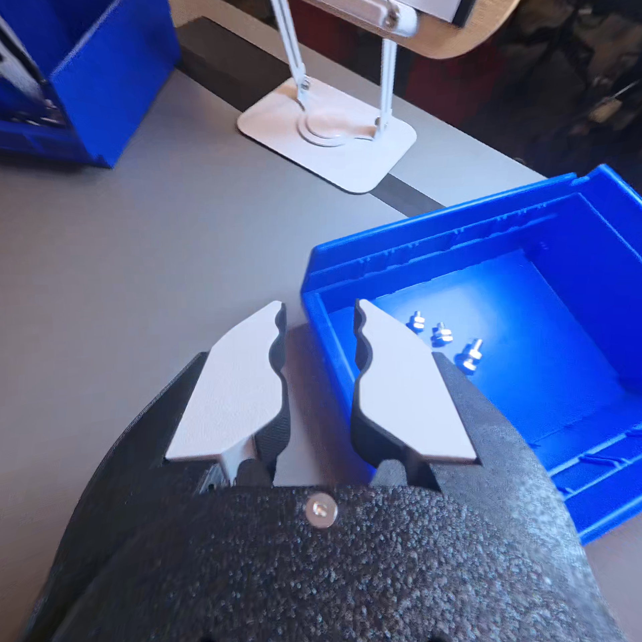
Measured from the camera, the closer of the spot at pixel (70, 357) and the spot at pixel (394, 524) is the spot at pixel (394, 524).
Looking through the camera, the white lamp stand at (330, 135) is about 376 millimetres away.
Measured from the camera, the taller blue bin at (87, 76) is 287 millimetres away.
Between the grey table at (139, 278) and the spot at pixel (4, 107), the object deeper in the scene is the spot at pixel (4, 107).
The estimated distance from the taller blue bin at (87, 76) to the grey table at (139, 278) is 219 millimetres.
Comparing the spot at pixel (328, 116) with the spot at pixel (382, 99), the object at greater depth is the spot at pixel (328, 116).
